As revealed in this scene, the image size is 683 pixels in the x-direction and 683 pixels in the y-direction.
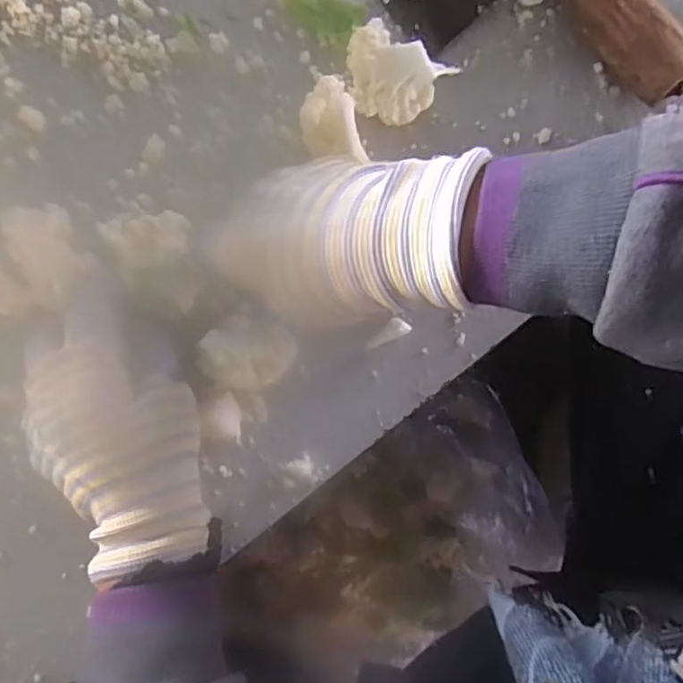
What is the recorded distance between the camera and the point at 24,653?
0.318 meters

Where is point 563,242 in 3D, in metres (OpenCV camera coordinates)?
(0.074, -0.032, 0.218)

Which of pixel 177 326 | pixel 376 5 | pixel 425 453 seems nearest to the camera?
pixel 177 326

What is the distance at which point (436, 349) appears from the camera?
0.335 m

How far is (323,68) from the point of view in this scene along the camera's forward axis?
348 mm

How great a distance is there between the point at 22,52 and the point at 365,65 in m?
0.186

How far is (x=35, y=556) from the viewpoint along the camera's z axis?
324 mm

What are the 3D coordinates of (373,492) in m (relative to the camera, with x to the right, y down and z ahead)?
(0.031, 0.147, 0.603)

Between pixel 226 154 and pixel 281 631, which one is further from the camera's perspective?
pixel 281 631

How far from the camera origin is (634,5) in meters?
0.320

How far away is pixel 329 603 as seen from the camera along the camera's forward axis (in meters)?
0.592

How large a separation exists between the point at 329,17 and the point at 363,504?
0.417 m

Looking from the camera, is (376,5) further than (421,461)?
No

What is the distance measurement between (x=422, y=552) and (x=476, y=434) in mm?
128

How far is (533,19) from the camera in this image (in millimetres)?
354

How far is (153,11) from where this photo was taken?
0.349 metres

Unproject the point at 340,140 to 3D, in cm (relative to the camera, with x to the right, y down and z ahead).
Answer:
(-0.1, -9.7, 31.9)

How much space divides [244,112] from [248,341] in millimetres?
125

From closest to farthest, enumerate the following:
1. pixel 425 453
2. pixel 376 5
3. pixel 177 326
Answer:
pixel 177 326, pixel 376 5, pixel 425 453

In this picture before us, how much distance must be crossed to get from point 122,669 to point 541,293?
22.3 centimetres

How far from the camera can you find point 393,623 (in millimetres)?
594

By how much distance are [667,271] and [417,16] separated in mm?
218

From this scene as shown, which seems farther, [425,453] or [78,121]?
[425,453]
